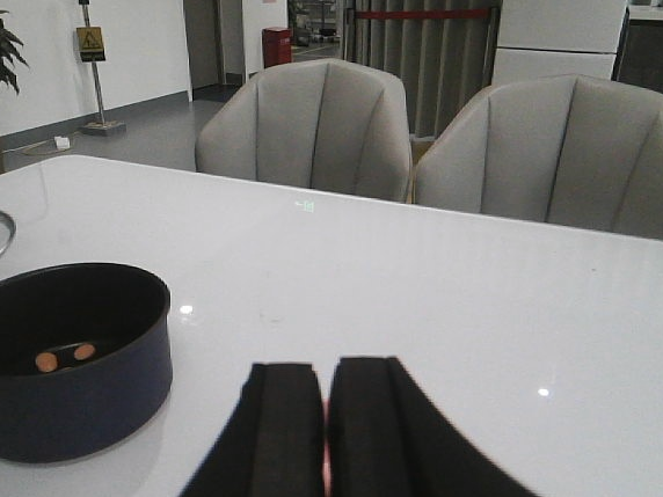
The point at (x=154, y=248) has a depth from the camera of seventy-five centimetres.
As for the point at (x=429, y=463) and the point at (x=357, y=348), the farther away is the point at (x=357, y=348).
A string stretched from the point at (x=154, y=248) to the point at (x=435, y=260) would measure thirty-seven centimetres.
